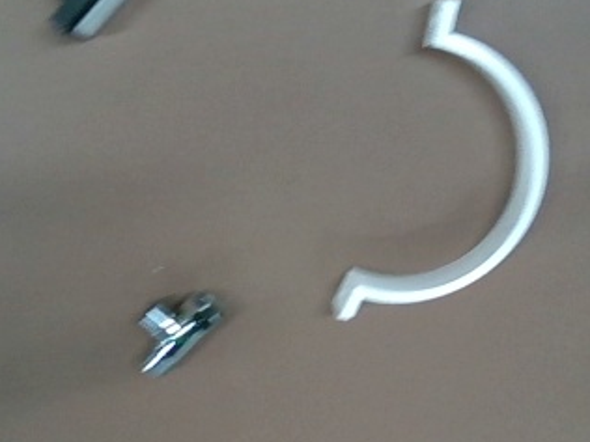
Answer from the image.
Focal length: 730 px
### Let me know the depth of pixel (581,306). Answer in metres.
0.470m.

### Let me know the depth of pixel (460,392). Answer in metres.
0.480m.

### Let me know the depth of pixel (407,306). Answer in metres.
0.462m.

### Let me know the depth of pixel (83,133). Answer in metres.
0.421m.

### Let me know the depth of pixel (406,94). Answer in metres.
0.428m.

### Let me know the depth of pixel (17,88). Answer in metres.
0.412m.

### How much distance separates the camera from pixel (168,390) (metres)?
0.465m.

